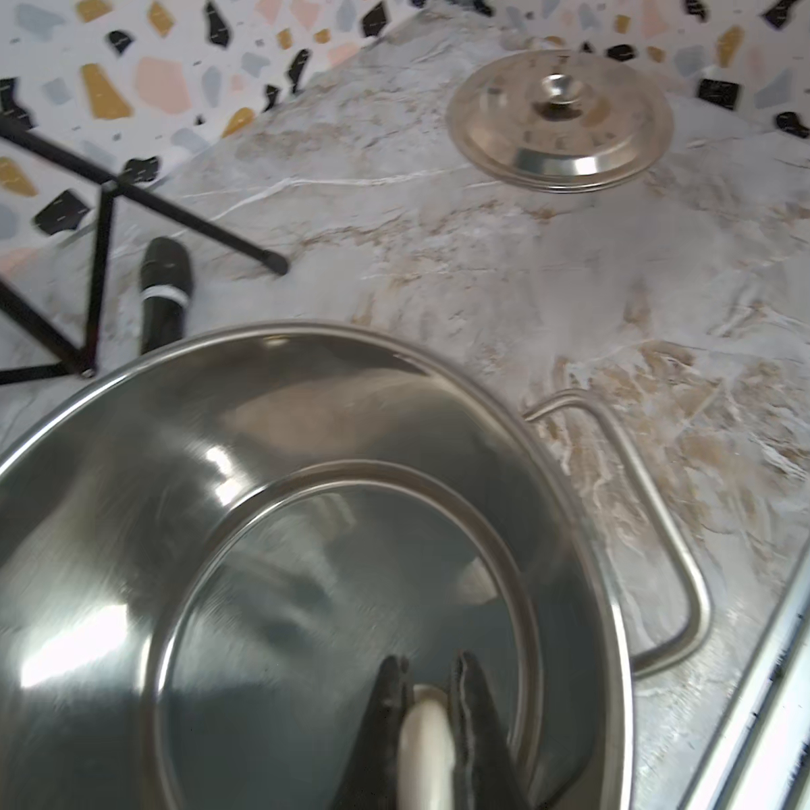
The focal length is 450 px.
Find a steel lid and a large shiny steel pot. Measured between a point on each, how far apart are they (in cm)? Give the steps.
Steel lid: pixel (560, 122), depth ≈ 52.4 cm
Large shiny steel pot: pixel (281, 507), depth ≈ 34.7 cm
Offset in the image plane ≈ 46.6 cm
Depth offset = 52.4 − 34.7 = 17.7 cm
Distance = √(offset in the image plane² + depth offset²) = √(46.6² + 17.7²) = 49.8 cm
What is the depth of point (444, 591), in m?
0.317
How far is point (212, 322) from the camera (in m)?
0.431
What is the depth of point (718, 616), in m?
0.305
